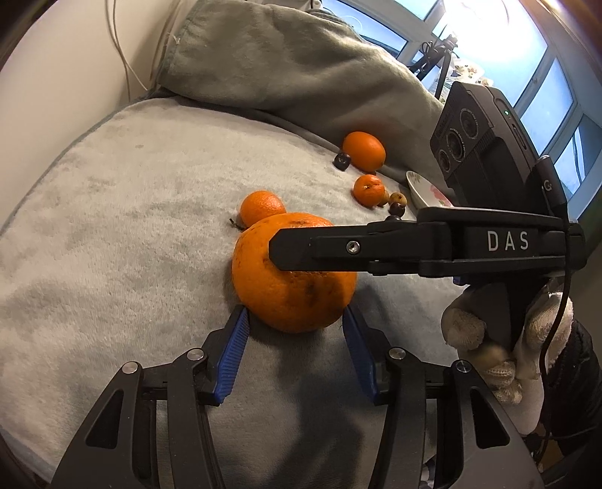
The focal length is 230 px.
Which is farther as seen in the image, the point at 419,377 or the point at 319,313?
the point at 319,313

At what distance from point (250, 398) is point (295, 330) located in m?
0.044

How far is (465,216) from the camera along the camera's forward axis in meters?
0.056

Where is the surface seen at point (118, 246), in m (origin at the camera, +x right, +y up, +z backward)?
(-0.112, 0.002, -0.114)

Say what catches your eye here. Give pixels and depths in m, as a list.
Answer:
- patterned plate (425, 191): 0.432 m
- grey plush cloth (112, 233): 0.116 m
- folded grey blanket (301, 76): 0.265 m
- large orange (285, 297): 0.104 m
- mandarin (368, 189): 0.269 m

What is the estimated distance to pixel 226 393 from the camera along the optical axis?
2.75 inches

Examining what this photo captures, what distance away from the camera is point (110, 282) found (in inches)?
3.89

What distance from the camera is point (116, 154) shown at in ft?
0.517

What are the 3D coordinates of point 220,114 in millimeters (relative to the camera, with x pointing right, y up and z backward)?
(-112, 199, -285)

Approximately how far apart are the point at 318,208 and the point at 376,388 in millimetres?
192

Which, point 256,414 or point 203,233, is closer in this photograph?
point 256,414

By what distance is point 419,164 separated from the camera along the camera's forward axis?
15.88 inches

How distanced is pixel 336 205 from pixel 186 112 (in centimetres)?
24.5

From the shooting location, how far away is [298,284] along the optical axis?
0.343 ft

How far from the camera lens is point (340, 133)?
353 millimetres

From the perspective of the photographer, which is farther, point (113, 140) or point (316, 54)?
point (316, 54)

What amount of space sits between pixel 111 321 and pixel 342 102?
1.273ft

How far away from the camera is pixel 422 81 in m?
0.406
